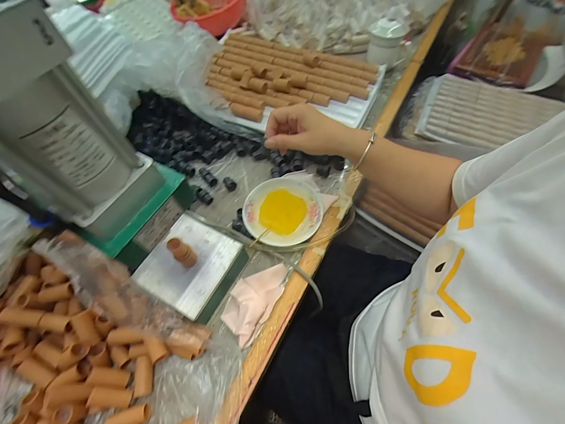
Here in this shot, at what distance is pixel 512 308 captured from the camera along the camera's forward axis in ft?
0.572

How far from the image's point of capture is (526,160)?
0.226m

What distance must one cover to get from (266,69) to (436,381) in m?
0.640

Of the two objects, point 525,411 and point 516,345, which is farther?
point 516,345

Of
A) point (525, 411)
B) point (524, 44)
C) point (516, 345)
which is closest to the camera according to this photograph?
point (525, 411)

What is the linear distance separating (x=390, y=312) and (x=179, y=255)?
0.931 ft

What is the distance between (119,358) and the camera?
0.355m

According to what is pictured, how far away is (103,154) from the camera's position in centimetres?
18.8

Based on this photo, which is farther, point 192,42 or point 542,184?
point 192,42

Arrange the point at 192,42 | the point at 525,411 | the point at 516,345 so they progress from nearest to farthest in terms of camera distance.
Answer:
the point at 525,411
the point at 516,345
the point at 192,42

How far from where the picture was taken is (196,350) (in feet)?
1.122

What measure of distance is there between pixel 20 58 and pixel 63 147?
1.958 ft

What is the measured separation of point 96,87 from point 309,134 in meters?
0.509

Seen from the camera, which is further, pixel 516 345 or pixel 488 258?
pixel 488 258

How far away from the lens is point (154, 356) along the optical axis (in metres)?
0.338

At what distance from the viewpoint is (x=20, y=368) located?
13.15 inches

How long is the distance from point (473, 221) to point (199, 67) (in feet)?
1.653

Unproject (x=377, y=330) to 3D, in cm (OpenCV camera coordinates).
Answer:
(13.1, 16.5, 36.7)

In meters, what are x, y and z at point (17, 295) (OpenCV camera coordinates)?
(-0.365, 0.115, 0.364)

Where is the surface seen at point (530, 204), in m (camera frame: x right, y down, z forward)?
(0.193, -0.006, 0.206)

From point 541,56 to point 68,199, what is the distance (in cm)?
151.6

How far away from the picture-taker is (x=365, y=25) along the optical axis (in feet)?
2.344

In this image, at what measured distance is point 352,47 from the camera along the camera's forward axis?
2.379 ft
